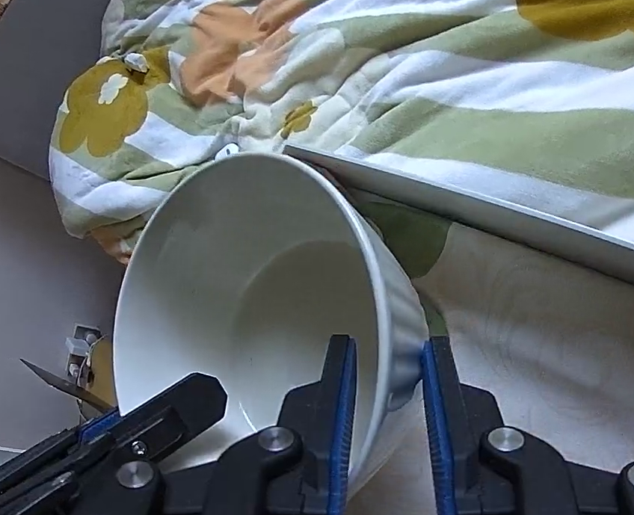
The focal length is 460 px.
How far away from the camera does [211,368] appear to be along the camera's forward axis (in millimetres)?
161

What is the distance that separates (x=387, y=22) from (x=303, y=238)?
43.0 cm

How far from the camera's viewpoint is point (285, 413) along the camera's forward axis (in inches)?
3.41

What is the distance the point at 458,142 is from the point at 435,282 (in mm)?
246

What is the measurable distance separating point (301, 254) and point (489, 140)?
0.881 feet

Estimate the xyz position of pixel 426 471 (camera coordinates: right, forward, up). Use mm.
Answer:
(38, 156, -81)

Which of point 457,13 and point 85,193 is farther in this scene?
point 85,193

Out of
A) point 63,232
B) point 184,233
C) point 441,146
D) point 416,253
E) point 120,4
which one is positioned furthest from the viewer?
point 63,232

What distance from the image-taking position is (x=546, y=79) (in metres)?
0.341

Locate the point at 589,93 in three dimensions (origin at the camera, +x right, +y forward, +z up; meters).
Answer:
(0.216, 0.305, 0.132)

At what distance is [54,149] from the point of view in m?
0.810

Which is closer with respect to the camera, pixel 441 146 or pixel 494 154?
pixel 494 154

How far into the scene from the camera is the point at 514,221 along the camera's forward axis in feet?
0.438

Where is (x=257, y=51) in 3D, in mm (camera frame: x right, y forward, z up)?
(-101, 665, 319)

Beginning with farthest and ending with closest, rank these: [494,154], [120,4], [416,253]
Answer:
[120,4] > [494,154] > [416,253]

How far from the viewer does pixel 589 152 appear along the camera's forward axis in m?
0.291

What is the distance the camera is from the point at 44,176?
94.6 cm

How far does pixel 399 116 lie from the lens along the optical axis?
43.4 cm

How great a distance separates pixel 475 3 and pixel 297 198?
40.5 cm

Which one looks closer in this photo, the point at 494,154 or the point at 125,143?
the point at 494,154

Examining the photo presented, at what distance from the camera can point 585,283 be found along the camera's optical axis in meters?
0.132

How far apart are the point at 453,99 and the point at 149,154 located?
499 millimetres

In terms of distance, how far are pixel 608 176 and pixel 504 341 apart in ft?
0.699
